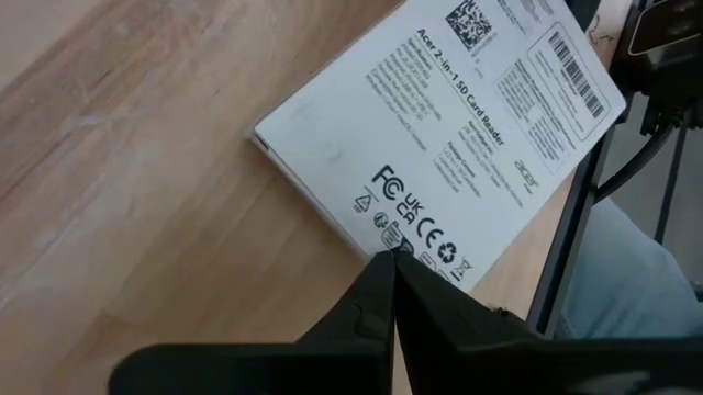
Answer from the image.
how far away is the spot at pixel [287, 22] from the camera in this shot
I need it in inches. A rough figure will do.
4
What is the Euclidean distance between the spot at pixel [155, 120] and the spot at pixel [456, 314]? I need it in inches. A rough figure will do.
3
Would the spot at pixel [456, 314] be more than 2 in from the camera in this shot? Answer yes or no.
Yes
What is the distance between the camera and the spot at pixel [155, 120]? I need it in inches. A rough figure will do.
3
